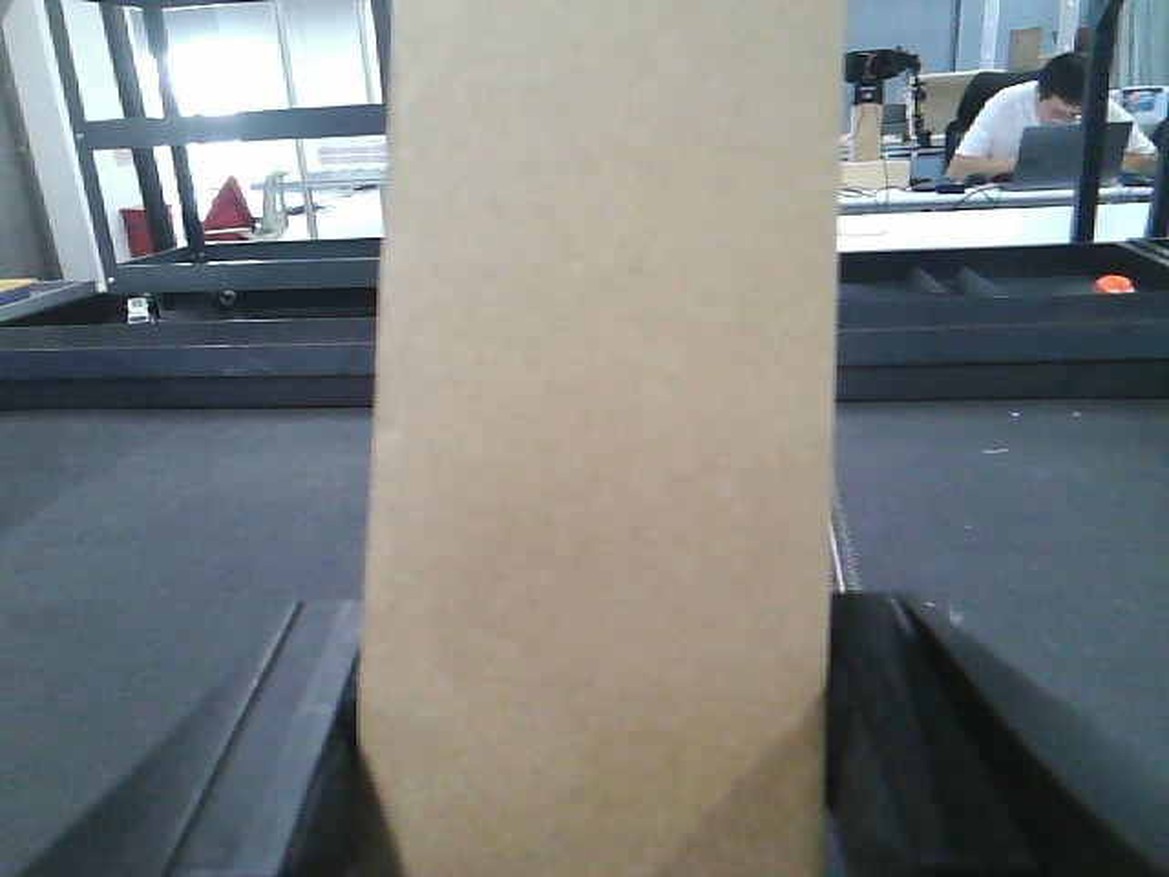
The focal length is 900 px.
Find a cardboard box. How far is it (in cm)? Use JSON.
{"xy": [603, 366], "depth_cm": 9.2}
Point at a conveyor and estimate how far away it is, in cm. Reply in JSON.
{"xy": [165, 512], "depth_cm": 82.9}
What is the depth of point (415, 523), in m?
0.092
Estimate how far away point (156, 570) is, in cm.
71.7
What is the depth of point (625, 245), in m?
0.092
